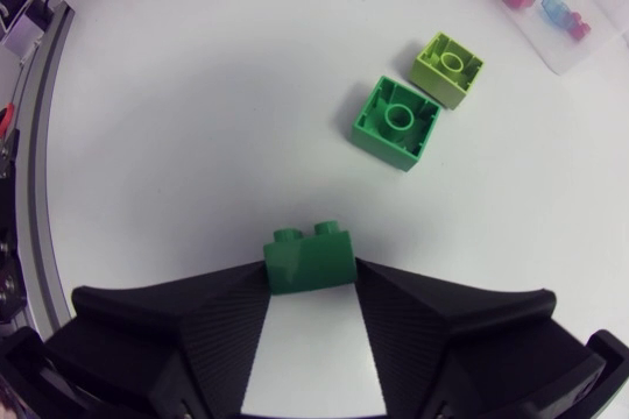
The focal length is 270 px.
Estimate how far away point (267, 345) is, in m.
0.12
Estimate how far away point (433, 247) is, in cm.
11.9
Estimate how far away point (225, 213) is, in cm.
12.7
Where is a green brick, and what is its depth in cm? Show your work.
Location: (309, 258)
Endpoints: (266, 265), (352, 249)
Size in the image = √((352 - 266)² + (265 - 249)²) = 87 px
True size ≈ 4.0 cm
Depth = focal length × true size / size in the image = 270 × 4.0 / 87 = 12.4 cm
